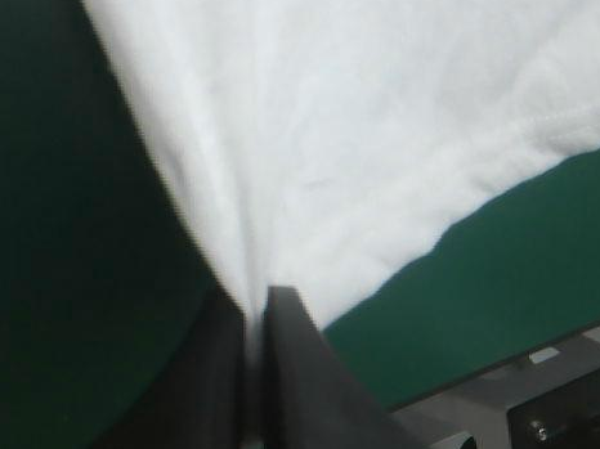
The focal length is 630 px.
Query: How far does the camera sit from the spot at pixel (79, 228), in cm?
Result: It's 15.3 cm away.
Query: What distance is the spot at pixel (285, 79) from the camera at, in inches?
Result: The depth is 6.2 in.
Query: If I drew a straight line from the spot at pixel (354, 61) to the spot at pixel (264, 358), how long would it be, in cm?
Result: Just about 9.3 cm.
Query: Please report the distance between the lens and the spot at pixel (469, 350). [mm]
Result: 211 mm from the camera.
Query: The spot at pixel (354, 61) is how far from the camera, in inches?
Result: Looks like 6.6 in.
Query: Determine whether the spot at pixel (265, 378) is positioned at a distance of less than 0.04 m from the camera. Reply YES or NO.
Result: NO
